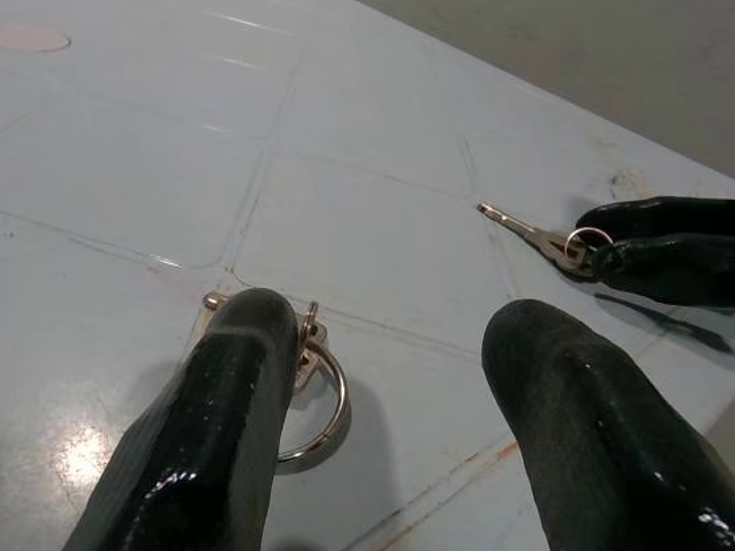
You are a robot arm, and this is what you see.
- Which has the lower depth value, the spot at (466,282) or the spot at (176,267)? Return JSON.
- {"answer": "spot at (176,267)"}
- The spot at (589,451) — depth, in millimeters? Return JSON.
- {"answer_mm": 67}
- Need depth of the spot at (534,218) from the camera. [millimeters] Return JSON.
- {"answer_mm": 266}
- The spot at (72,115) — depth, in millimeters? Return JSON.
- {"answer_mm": 249}
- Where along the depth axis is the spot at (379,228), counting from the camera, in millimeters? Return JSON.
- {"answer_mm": 222}
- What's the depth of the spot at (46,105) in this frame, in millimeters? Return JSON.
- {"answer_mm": 251}
